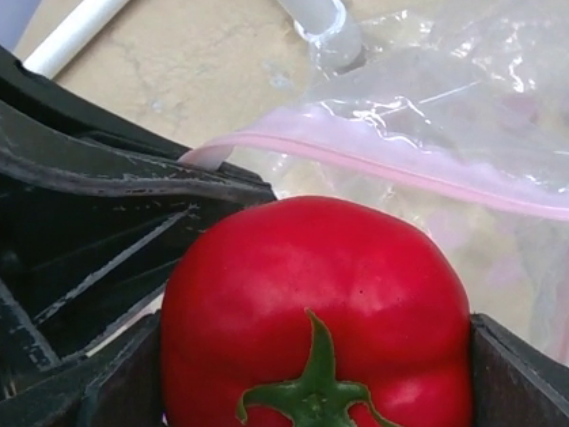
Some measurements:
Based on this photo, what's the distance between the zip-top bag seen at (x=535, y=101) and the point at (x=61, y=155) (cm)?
roughly 31.0 centimetres

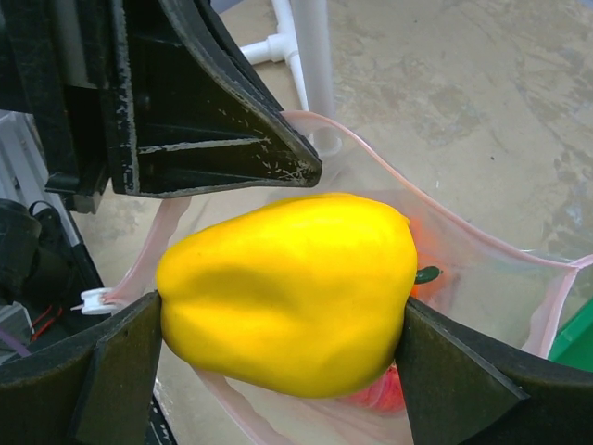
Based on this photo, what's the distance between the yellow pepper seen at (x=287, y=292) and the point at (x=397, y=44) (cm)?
roughly 51.9 centimetres

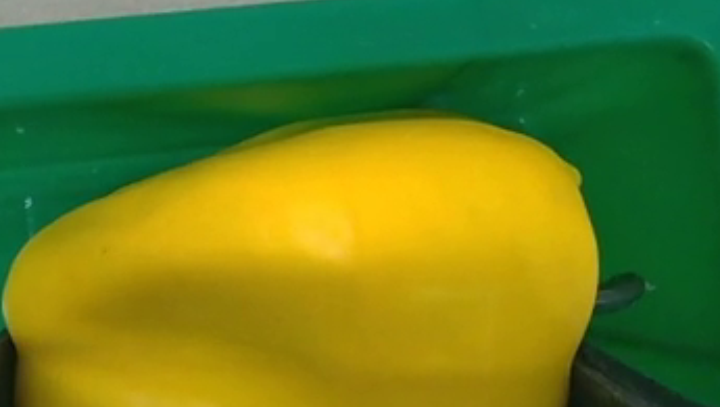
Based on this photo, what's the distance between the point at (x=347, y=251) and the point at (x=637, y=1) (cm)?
roughly 6.2 centimetres

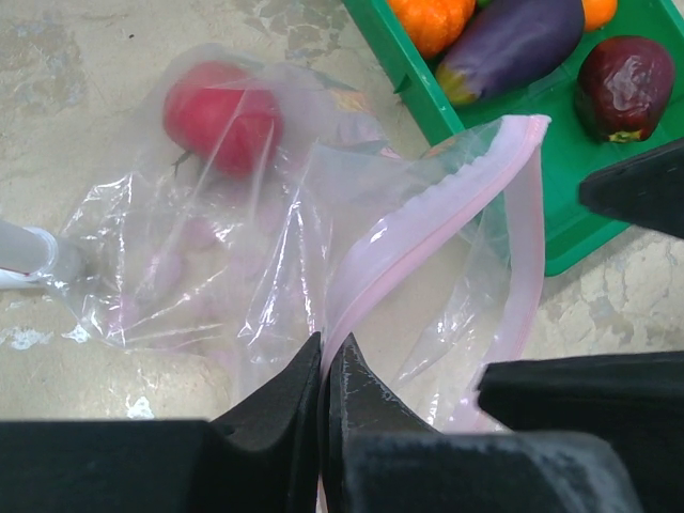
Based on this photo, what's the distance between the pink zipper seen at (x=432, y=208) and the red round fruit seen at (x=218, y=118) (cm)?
roughly 20.1 centimetres

